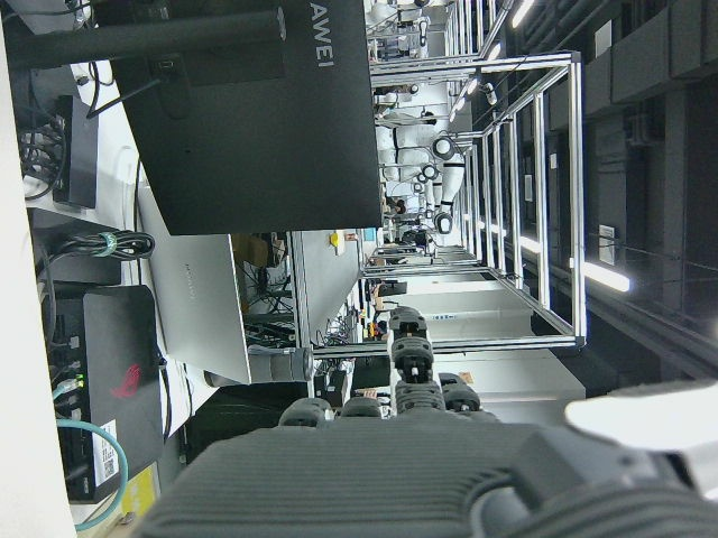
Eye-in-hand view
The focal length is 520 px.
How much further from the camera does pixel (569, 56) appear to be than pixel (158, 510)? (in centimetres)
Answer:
173.6
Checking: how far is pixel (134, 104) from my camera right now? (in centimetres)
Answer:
67.9
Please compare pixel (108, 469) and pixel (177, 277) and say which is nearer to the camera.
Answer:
pixel (108, 469)
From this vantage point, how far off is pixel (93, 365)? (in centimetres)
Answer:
64.9
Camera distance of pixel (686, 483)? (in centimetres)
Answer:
7.3
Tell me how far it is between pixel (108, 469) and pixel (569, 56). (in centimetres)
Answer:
186.3
